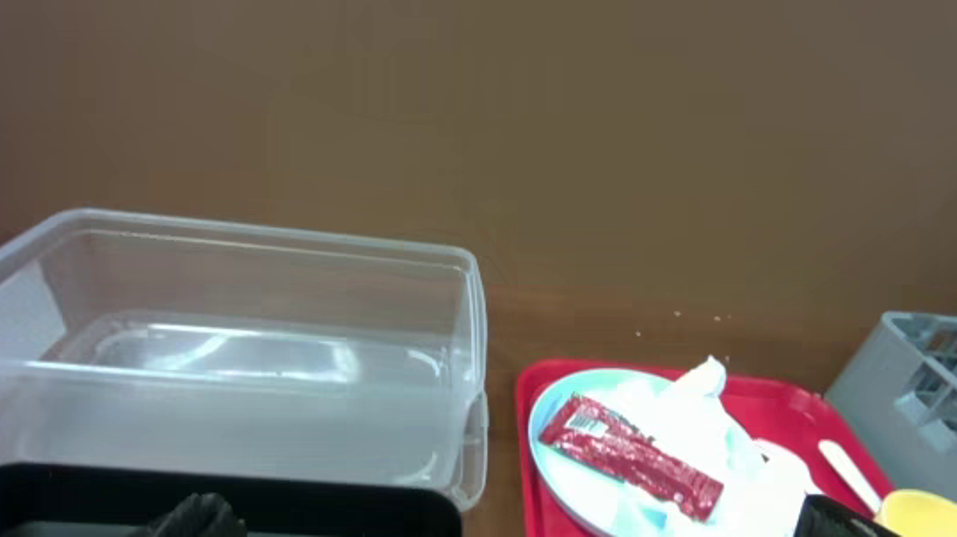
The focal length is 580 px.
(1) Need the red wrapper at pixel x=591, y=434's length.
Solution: roughly 132 millimeters
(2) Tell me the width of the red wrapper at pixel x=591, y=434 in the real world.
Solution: roughly 35 millimeters
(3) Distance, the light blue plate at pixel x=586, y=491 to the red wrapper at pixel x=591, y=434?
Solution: roughly 43 millimeters
